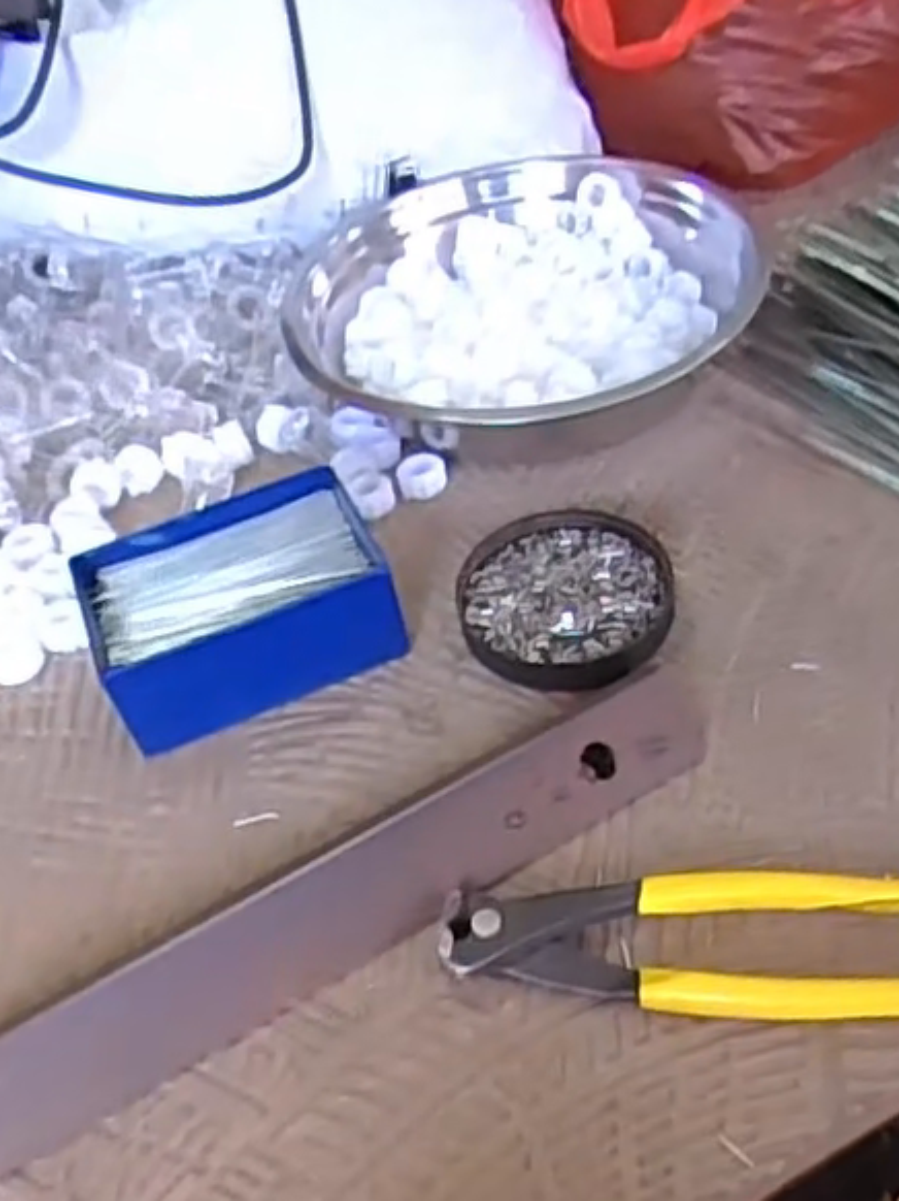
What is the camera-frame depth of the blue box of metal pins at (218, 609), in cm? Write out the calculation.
Edges: (94, 669), (383, 553)
Real size across the view: about 12.4 cm
Apparent size = sqrt((383 - 94)^2 + (669 - 553)^2) = 311 px
Focal length: about 1210 px
Depth = focal length * real size / apparent size = 1210 * 12.4 / 311 = 48.2 cm
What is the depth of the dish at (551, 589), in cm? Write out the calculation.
Edges: (454, 600), (675, 600)
Real size across the view: about 9.0 cm
Apparent size = 675 - 454 = 221 px
Depth = focal length * real size / apparent size = 1210 * 9.0 / 221 = 49.3 cm
